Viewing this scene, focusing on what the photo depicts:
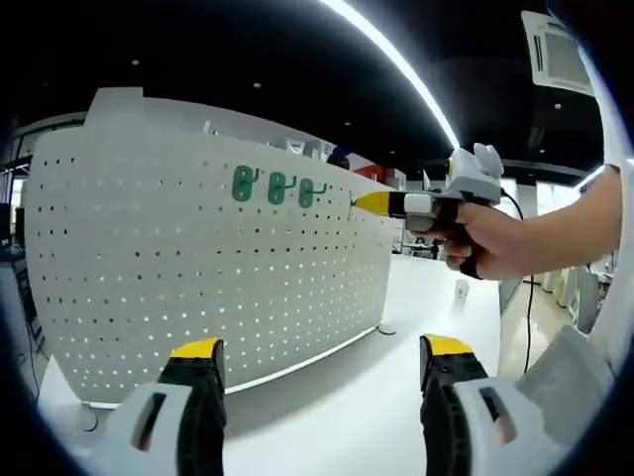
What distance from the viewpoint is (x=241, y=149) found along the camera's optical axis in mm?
232

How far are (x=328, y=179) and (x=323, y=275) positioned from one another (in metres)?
0.162

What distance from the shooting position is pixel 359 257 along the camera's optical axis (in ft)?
1.393

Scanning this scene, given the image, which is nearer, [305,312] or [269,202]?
[269,202]

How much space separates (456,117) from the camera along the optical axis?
2447 millimetres

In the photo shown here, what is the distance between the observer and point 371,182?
0.429 metres

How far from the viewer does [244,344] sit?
26.7 centimetres

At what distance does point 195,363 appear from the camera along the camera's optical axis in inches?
2.82

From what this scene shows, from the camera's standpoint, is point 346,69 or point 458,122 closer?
point 346,69

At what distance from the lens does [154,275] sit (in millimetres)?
177

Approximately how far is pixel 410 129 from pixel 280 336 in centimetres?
395.1

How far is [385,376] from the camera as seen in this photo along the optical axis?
0.325 meters

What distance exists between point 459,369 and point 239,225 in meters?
0.255

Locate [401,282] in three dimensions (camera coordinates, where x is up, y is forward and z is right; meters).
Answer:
(-0.202, 1.005, 0.416)

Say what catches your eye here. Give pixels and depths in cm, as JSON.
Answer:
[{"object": "small card", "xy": [462, 289], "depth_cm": 70.1}, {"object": "white pegboard", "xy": [198, 268], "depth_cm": 21.6}, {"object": "white table", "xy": [336, 407], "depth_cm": 25.1}]

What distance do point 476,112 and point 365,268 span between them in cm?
361.8

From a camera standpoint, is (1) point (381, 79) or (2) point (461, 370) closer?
(2) point (461, 370)

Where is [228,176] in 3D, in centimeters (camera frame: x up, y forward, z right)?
(8.0, 22.6, -11.1)
